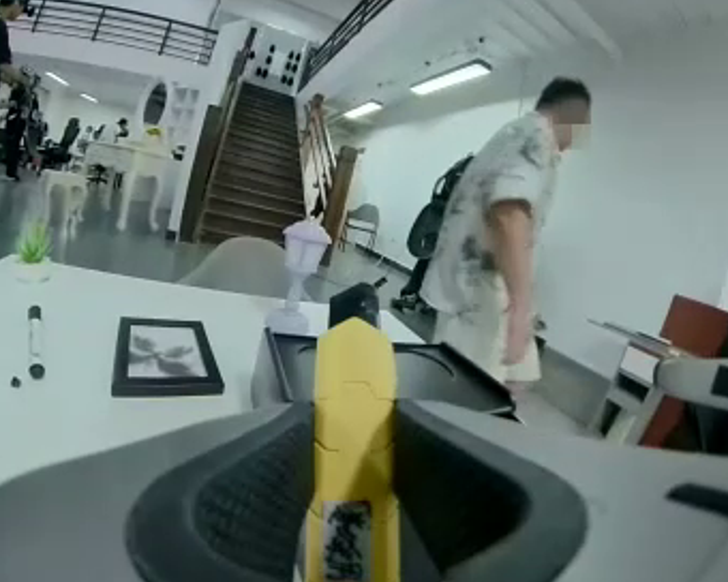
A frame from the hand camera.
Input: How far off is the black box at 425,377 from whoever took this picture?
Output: 0.36 meters
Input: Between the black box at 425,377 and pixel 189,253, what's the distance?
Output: 2.90 meters
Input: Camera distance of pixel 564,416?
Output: 2.13 meters
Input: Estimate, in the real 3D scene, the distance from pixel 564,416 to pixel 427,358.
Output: 2.36 meters
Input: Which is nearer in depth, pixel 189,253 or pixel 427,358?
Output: pixel 427,358
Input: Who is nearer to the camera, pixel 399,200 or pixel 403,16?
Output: pixel 403,16
